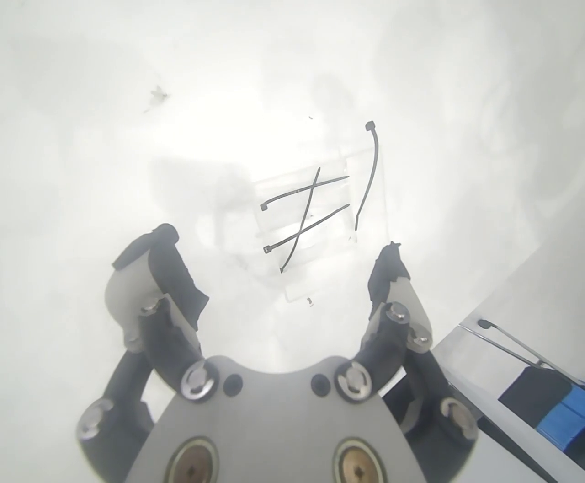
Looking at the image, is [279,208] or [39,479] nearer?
[279,208]

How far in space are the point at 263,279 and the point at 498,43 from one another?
0.978 ft

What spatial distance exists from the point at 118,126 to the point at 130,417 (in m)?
0.161

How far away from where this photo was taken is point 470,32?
172 millimetres

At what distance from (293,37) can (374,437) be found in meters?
0.214

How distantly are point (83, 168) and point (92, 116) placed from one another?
0.110 feet

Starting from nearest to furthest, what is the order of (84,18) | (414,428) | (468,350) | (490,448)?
1. (414,428)
2. (84,18)
3. (490,448)
4. (468,350)

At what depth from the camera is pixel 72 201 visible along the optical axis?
14.1 cm

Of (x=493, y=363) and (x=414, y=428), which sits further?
(x=493, y=363)

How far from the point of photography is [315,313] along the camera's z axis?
8.71 inches

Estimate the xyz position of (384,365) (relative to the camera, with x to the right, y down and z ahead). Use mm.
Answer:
(34, 41, 67)

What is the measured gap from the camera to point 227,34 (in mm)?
135

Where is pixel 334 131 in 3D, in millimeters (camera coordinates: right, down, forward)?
(44, -91, 170)

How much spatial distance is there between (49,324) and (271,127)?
0.233m

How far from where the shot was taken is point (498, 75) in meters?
0.189

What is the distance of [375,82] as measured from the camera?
16.6 cm

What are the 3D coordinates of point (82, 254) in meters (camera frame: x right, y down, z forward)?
(-0.148, 0.011, 0.152)

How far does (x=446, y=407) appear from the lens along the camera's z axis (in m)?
0.064

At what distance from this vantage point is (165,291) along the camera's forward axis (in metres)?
0.087

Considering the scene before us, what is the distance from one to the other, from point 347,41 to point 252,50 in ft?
0.239

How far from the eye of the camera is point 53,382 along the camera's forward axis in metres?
0.174

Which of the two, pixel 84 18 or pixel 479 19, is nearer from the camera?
pixel 84 18

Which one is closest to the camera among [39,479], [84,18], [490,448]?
[84,18]
